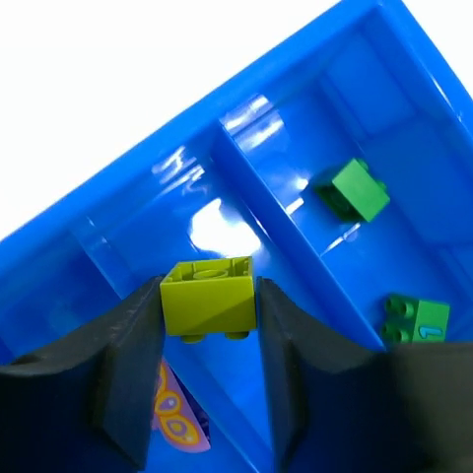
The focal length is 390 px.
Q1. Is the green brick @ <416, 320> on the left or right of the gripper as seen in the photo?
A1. right

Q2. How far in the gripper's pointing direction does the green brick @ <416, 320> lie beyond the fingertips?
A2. 1.9 cm

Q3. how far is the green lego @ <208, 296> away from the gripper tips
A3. 2.0 cm

